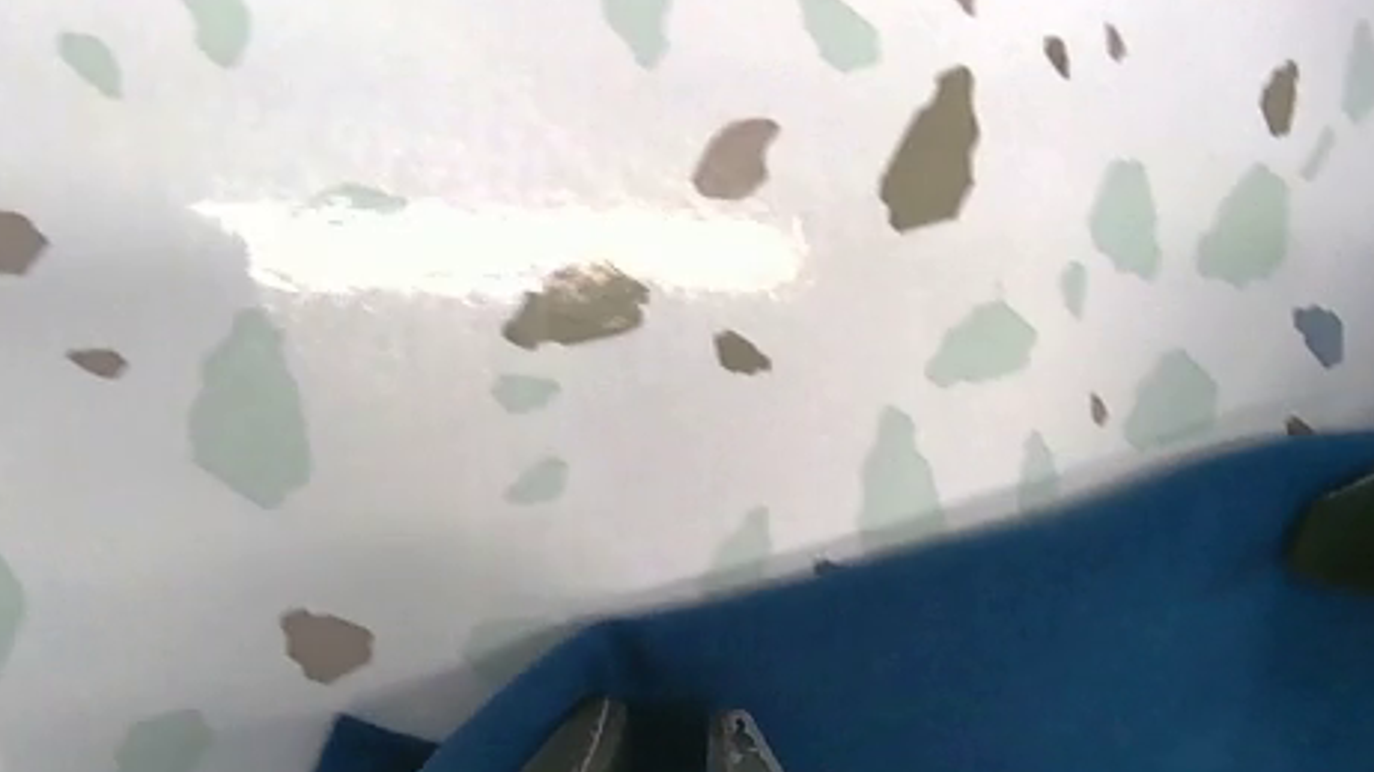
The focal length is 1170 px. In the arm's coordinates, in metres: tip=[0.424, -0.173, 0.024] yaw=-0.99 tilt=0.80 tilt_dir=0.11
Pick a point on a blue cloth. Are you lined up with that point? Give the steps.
Blue cloth: pixel (1122, 746)
Spot straight below the gripper: (648, 720)
Error right in the image ≈ 0.082 m
Error up in the image ≈ -0.015 m
Image right, in the arm's axes = (cos(yaw), sin(yaw)) = (cos(-0.99), sin(-0.99)) = (0.549, -0.836)
Image up, in the arm's axes = (-sin(yaw), cos(yaw)) = (0.836, 0.549)
Move = error right × image right + error up × image up = 0.082 × (0.549, -0.836) + (-0.015) × (0.836, 0.549) = (0.032, -0.077) m
New position = tip + move = (0.424, -0.173) + (0.032, -0.077) = (0.456, -0.250) m
Distance to move = √(0.032² + (-0.077)²) = 0.083 m
Lined up (within 0.02 m)? 0.083 ≥ 0.02, so no
